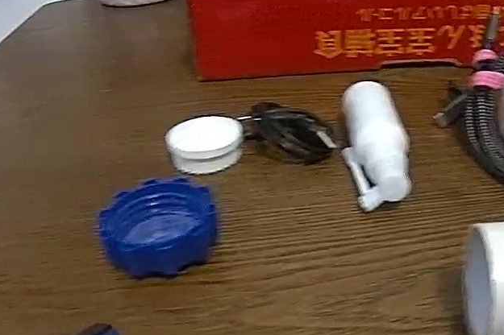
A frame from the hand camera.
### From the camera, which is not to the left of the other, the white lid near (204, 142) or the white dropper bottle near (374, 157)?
the white dropper bottle

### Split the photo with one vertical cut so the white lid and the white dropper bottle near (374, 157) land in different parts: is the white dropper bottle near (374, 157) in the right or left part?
right

